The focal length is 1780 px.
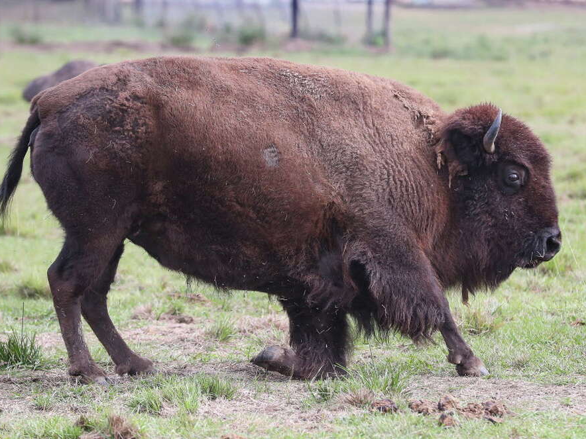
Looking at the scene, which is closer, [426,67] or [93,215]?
[93,215]

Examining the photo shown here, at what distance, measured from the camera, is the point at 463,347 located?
10.5 meters

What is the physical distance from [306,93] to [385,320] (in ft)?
5.06

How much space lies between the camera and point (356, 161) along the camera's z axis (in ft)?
35.3

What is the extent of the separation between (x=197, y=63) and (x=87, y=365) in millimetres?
1989

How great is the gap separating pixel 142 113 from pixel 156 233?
763 mm

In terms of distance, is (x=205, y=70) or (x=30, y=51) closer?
(x=205, y=70)

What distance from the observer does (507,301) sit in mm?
13487

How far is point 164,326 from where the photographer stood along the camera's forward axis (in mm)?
12957

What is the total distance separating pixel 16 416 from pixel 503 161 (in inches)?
147

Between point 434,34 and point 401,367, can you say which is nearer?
point 401,367

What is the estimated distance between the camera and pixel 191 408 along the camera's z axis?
8.93m

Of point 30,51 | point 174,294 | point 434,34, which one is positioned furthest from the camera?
point 434,34

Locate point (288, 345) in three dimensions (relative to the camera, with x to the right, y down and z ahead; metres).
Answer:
(-0.03, 0.84, 11.81)

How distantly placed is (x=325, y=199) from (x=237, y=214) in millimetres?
531

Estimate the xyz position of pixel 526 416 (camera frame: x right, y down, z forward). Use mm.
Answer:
(1146, 969, 8730)

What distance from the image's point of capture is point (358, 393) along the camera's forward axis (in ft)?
30.4

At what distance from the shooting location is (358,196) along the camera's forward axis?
417 inches

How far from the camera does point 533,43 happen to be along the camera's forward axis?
5686cm

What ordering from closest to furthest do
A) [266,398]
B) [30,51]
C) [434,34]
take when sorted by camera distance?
1. [266,398]
2. [30,51]
3. [434,34]

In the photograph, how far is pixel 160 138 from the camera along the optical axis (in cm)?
1023

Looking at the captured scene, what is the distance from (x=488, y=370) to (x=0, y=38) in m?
49.3

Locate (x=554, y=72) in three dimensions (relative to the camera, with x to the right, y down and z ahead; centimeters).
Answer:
(576, -324, 3921)
